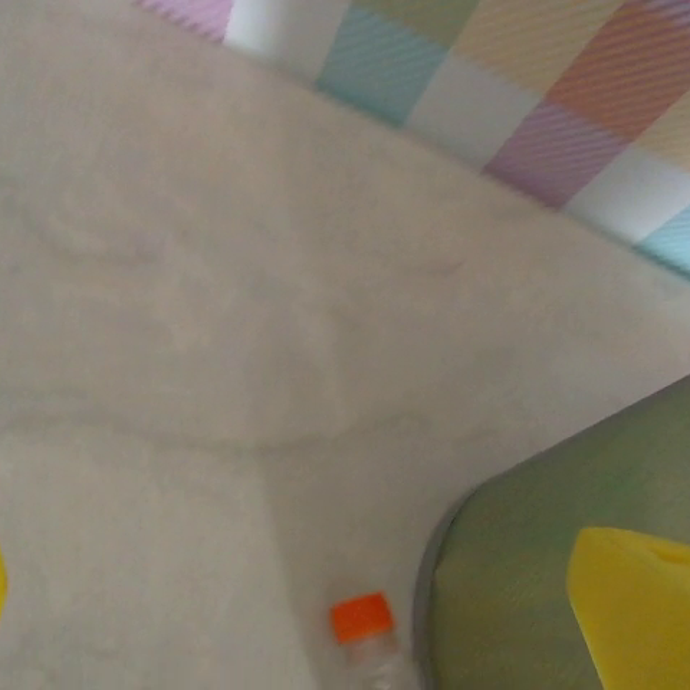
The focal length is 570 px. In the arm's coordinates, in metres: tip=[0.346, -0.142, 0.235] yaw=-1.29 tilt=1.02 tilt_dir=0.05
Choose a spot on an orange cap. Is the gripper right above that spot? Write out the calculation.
Orange cap: at (364, 617)
Spot straight below the gripper: (127, 634)
Offset right in the image: about 0.110 m
Offset up in the image: about 0.008 m
Image right, in the arm's axes = (cos(yaw), sin(yaw)) = (cos(-1.29), sin(-1.29)) = (0.277, -0.961)
Image up, in the arm's axes = (-sin(yaw), cos(yaw)) = (0.961, 0.277)
Move = offset right * image right + offset up * image up = 0.110 * (0.277, -0.961) + 0.008 * (0.961, 0.277) = (0.038, -0.103) m
Target = tip + move = (0.346, -0.142) + (0.038, -0.103) = (0.384, -0.245) m
Distance to move = sqrt(0.038^2 + (-0.103)^2) = 0.110 m
Lined up (within 0.02 m)? 0.110 >= 0.02, so no
